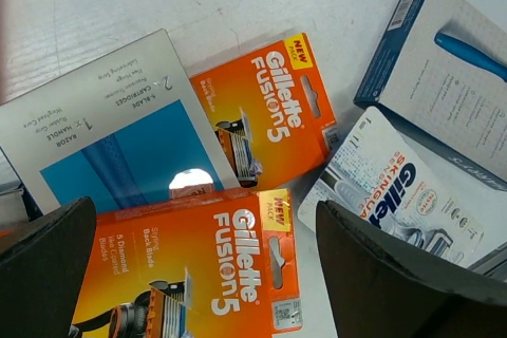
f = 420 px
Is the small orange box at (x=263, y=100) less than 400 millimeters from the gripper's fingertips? Yes.
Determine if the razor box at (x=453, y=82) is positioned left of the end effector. No.
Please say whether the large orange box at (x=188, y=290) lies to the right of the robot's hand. No.
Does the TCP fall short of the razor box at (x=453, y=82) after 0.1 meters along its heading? Yes.
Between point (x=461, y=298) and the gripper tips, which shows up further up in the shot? The gripper tips are further up in the shot.
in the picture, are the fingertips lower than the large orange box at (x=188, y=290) No.
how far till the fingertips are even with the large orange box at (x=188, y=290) About 1 centimeter.
